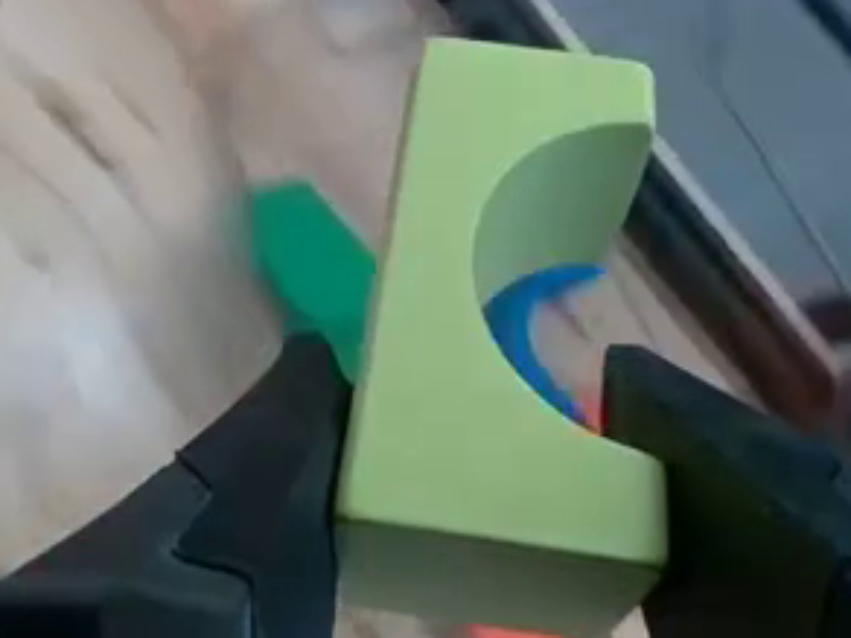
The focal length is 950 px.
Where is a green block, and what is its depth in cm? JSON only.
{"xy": [502, 511], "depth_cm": 8.3}
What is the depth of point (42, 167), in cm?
29.7
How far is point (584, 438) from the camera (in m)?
0.087
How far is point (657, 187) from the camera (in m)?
0.364
